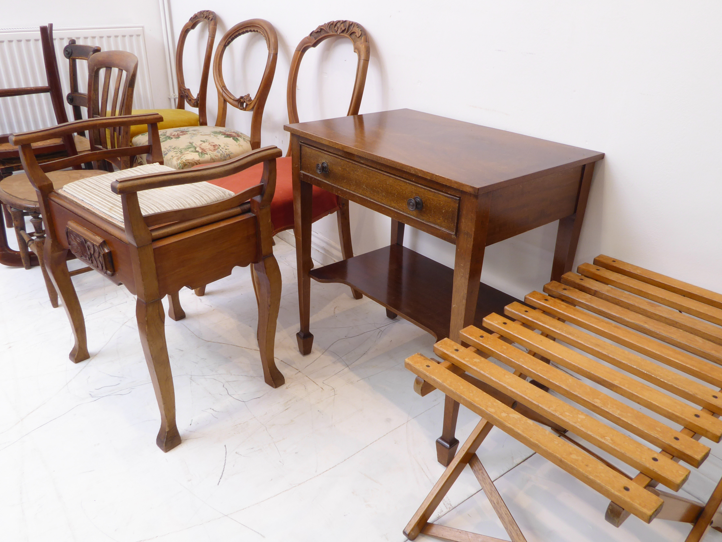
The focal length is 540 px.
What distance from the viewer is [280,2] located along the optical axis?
260 cm

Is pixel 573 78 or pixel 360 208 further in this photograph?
pixel 360 208

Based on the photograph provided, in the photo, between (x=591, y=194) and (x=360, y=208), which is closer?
(x=591, y=194)

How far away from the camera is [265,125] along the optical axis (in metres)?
2.96

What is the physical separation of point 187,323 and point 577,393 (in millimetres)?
1687

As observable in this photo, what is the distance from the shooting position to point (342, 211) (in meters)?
2.27

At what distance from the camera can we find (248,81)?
299 centimetres

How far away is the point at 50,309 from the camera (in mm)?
2361

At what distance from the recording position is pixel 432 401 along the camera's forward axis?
1867 mm

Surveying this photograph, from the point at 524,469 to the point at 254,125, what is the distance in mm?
1945

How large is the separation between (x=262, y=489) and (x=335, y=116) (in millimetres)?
1650

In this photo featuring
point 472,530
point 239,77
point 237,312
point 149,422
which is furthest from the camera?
point 239,77

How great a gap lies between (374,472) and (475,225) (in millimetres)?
791

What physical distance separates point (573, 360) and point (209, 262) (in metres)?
1.02

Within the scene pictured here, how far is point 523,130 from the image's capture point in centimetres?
174

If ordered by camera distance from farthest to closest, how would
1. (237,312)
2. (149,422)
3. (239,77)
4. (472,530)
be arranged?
(239,77) → (237,312) → (149,422) → (472,530)

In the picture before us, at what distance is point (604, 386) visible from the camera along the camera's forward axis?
1053 millimetres

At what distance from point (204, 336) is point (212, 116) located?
172cm

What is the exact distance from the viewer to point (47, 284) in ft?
7.48

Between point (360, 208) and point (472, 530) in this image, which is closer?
point (472, 530)

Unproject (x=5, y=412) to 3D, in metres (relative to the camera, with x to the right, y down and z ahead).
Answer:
(-1.16, 0.46, 1.78)

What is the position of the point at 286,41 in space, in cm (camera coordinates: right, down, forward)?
(-36, -111, 263)

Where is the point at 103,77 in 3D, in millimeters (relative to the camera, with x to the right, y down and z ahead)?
(-1658, -1246, 3505)
